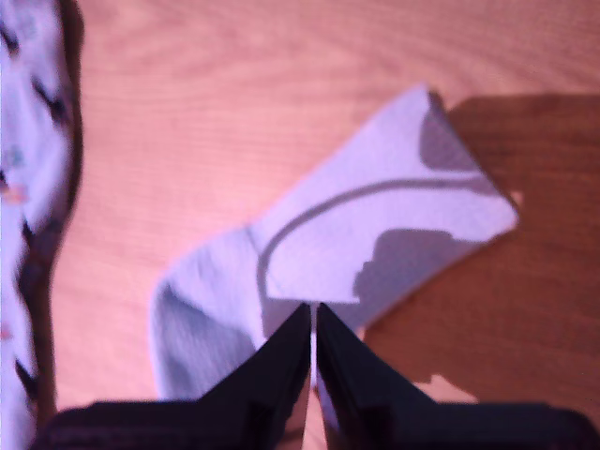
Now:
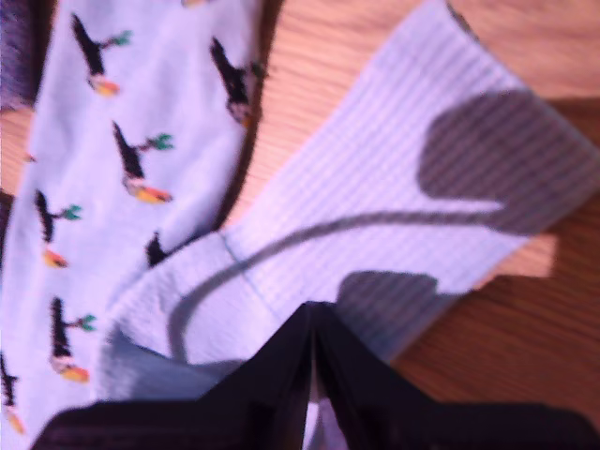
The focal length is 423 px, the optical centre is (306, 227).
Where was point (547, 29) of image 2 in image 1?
[233, 55]
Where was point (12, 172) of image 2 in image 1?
out of view
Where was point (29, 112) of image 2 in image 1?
out of view
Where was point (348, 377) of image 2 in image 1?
on the gripper
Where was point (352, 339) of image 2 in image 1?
on the gripper
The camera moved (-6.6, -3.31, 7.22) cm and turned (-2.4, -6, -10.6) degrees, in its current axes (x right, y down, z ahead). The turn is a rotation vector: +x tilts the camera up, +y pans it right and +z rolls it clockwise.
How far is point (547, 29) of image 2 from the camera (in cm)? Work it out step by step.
In image 1: (233, 55)
Lens distortion: small
With the camera's turn undone = (233, 55) rotated by (2.4, 6, 10.6) degrees = (311, 29)
Parallax in x = 311 − 547 = -236 px
Pixels from centre = 311 − 306 = 5 px
Depth = (focal length × move right − pixels from centre × move ahead) ÷ parallax = (423 × (-6.6) − 5 × 7.22) ÷ (-236) = (-2791.8 − 36.1) ÷ (-236) = -2827.9 ÷ (-236) = 12.0 cm
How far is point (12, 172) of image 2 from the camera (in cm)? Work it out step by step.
In image 1: out of view, so can't triangulate
Estimated depth ≈ 16.6 cm
